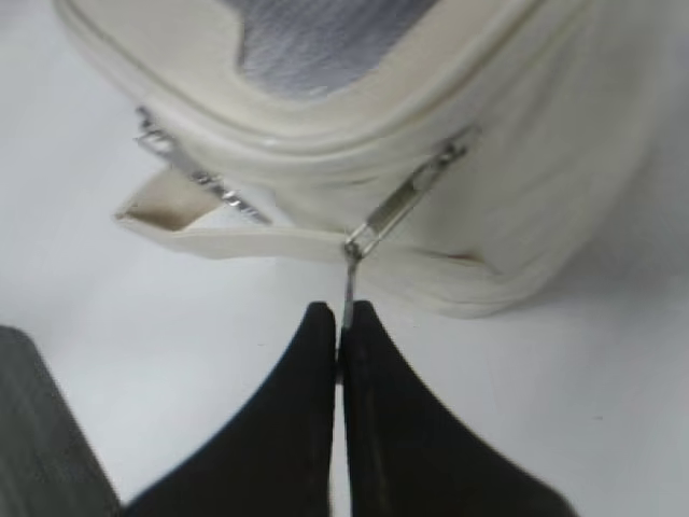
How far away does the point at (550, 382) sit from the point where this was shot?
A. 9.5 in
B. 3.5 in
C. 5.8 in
C
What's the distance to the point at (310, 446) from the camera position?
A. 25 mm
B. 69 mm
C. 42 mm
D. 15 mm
B
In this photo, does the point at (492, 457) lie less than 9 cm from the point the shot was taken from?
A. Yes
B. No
A
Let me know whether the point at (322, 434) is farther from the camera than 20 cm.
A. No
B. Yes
A
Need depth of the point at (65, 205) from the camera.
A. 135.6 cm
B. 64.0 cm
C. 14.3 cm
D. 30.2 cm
D
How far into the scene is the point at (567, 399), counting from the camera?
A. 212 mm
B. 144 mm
B
